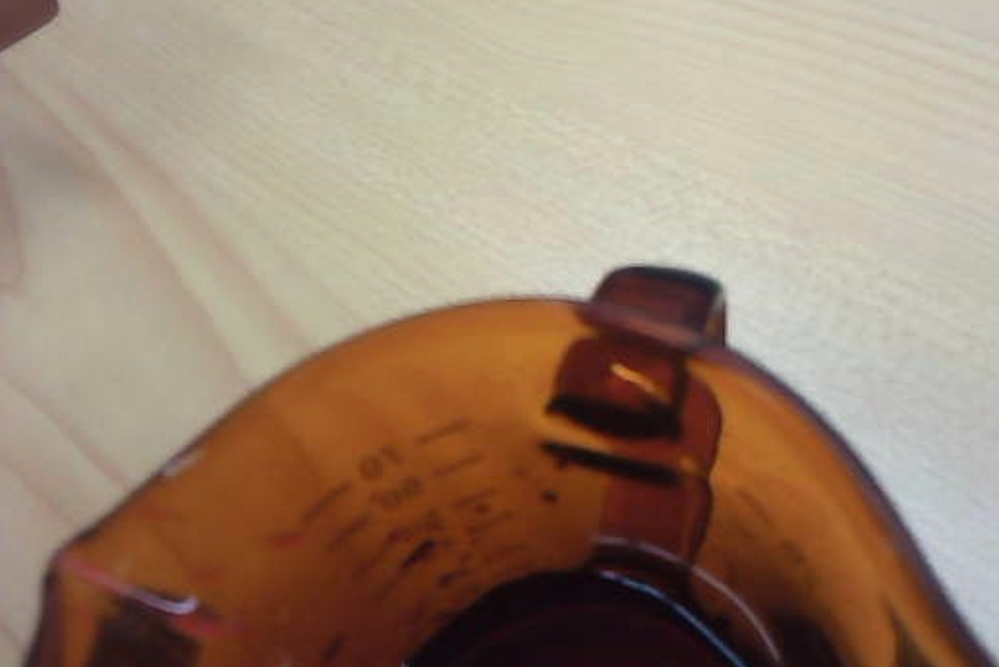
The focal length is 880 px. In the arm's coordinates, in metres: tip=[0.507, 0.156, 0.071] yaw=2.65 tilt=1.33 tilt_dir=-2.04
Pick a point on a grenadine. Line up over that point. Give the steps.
Grenadine: at (582, 656)
Spot straight below the gripper: (528, 598)
Gap right in the picture: about 0.005 m
Gap up in the picture: about -0.002 m
Picture right, in the arm's axes = (cos(yaw), sin(yaw)) = (cos(2.65), sin(2.65)) = (-0.882, 0.472)
Picture up, in the arm's axes = (-sin(yaw), cos(yaw)) = (-0.472, -0.882)
Move = gap right * picture right + gap up * picture up = 0.005 * (-0.882, 0.472) + (-0.002) * (-0.472, -0.882) = (-0.003, 0.004) m
Goal = tip + move = (0.507, 0.156) + (-0.003, 0.004) = (0.504, 0.160) m
Distance to move = sqrt((-0.003)^2 + 0.004^2) = 0.005 m
Already lined up (within 0.02 m)? 0.005 < 0.02, so yes
